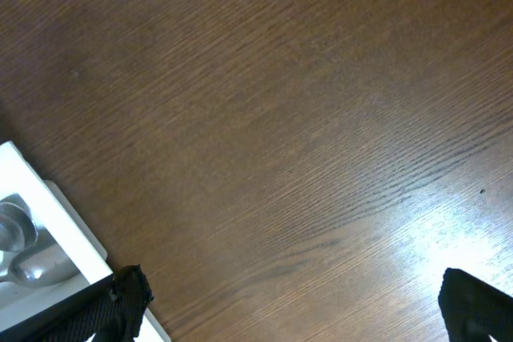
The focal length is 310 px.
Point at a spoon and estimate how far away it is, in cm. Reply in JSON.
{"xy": [41, 266], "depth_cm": 24.8}
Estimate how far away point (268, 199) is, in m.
0.27
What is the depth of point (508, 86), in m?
0.26
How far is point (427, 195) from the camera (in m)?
0.28
